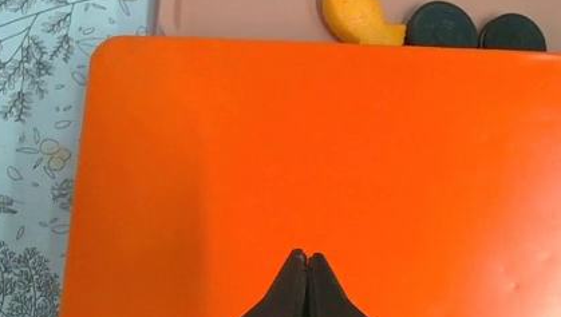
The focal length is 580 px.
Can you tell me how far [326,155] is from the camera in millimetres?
230

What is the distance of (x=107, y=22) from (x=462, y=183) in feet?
0.73

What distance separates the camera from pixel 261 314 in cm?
10.0

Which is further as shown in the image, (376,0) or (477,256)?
(376,0)

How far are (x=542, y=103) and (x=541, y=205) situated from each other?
0.140 ft

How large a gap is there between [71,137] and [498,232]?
22.8 centimetres

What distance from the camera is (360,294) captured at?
8.58 inches

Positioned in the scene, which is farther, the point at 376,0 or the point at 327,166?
the point at 376,0

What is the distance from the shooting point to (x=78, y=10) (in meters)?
0.34

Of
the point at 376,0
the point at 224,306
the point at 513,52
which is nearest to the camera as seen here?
the point at 224,306

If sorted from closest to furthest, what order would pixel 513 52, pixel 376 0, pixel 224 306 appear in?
pixel 224 306 → pixel 513 52 → pixel 376 0

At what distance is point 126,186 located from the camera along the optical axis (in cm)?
22.9

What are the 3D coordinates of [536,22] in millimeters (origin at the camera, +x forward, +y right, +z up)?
(381, 173, 92)

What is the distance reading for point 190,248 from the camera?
0.22 metres

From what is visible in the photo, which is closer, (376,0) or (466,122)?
(466,122)

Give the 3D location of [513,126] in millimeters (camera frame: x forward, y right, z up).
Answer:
(232, 96, 13)

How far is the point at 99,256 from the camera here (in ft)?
0.73

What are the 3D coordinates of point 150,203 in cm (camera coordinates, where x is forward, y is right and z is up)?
(22.8, -5.0, -1.8)

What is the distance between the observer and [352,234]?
223 mm

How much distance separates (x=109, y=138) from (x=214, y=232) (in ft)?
0.19

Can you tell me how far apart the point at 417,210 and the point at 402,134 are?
0.103 ft

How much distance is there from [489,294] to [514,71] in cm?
9.3

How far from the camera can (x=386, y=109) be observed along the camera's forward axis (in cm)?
23.3
